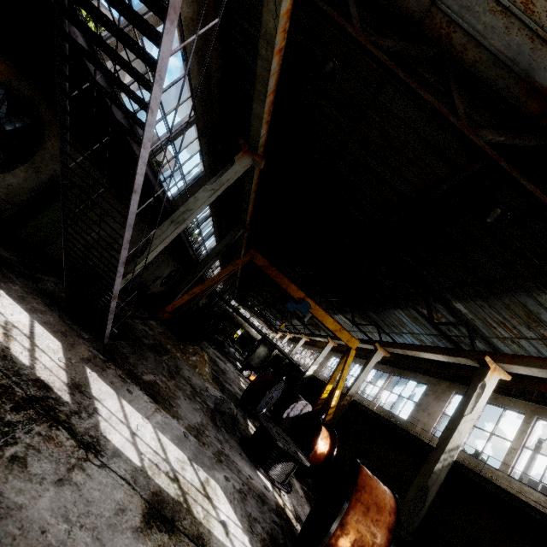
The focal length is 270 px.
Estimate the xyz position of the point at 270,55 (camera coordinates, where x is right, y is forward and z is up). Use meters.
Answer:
(-0.07, 6.69, 5.32)

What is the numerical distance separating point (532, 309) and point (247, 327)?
2400 inches

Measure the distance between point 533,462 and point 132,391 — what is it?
63.7 feet

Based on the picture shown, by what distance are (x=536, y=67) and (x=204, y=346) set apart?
816 inches

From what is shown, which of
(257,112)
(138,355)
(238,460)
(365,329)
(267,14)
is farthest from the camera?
(365,329)

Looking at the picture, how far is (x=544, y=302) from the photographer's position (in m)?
8.97

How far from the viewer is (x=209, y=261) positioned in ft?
57.0

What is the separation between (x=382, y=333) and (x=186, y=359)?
1542 cm

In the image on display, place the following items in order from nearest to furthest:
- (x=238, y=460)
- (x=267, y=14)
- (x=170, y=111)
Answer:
(x=267, y=14), (x=238, y=460), (x=170, y=111)

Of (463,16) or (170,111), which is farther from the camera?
(170,111)

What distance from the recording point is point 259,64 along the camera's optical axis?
712 centimetres

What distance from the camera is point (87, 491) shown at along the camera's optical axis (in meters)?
3.07

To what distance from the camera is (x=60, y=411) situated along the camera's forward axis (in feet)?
12.4

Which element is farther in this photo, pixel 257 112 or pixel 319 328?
pixel 319 328

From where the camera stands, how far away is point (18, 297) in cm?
559

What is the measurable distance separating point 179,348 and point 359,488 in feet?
30.6

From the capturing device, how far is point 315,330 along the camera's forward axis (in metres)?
37.8

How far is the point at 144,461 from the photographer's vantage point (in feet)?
13.8

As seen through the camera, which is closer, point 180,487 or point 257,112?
point 180,487

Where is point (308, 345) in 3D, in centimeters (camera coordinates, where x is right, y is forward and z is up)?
(556, 4291, -1133)

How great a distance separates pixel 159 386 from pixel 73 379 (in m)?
2.88

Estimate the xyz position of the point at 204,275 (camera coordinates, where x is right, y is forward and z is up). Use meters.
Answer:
(-5.53, 21.98, -0.17)

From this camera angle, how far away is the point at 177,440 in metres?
5.55
